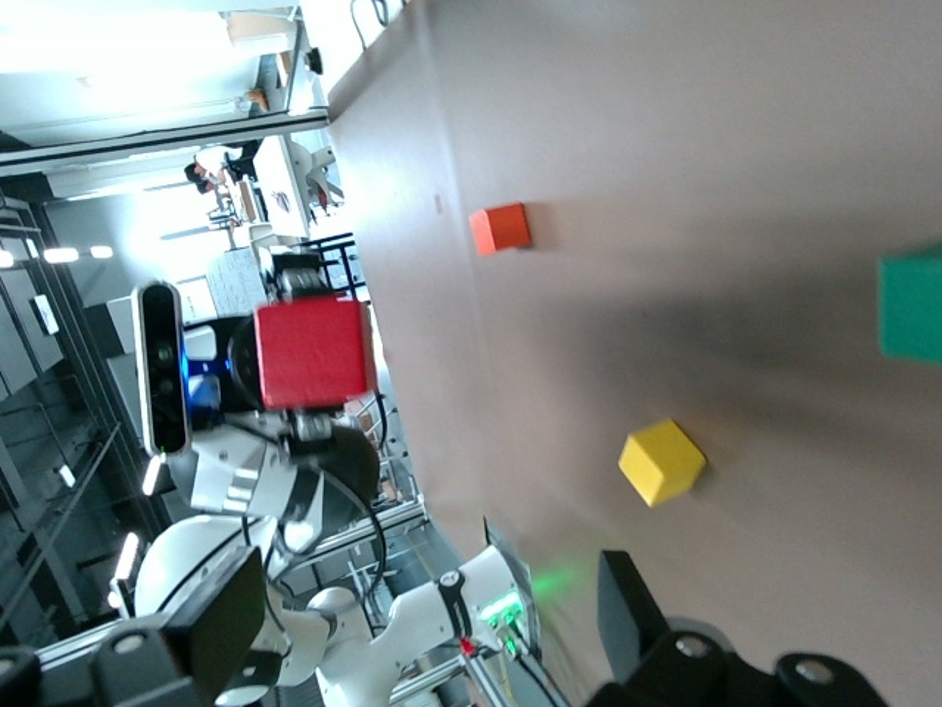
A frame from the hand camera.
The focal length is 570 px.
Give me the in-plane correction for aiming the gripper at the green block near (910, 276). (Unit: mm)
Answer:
207 to the right; 85 up
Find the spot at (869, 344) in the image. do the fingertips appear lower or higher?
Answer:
Lower
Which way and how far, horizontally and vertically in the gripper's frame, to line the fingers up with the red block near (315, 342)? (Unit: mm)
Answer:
65 to the left; 53 up
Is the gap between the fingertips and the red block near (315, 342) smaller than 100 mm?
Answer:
No
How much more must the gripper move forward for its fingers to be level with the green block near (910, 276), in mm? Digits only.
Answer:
97
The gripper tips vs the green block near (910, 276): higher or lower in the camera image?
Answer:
Lower
